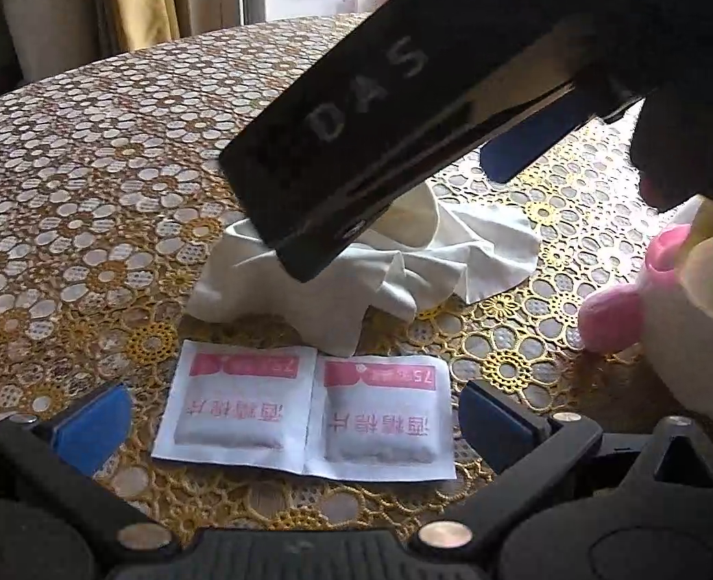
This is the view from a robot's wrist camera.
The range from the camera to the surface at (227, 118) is 29 cm.
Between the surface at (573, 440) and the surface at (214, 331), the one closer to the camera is the surface at (573, 440).
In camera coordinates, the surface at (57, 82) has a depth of 33 cm.
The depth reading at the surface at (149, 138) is 27 cm.
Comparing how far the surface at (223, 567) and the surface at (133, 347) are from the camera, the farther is the surface at (133, 347).
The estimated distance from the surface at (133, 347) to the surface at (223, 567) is 14 cm.
